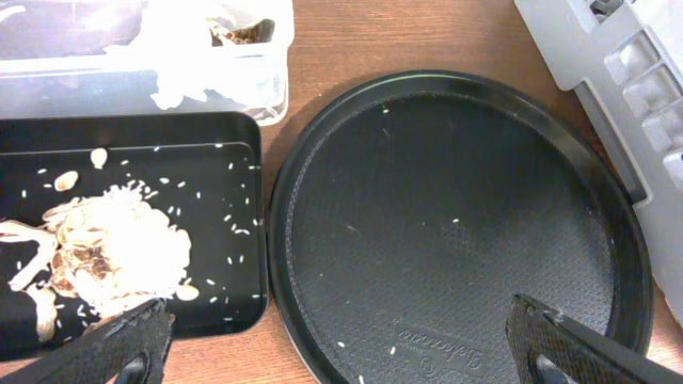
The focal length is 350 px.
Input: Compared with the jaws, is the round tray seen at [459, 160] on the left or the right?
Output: Right
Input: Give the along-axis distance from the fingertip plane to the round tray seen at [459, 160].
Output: Approximately 27.3 cm
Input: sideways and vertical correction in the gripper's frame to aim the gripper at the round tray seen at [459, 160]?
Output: Right: 12.4 cm / down: 5.8 cm
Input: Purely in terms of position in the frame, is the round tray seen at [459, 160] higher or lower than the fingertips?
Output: Higher
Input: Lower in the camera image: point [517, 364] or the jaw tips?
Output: Point [517, 364]
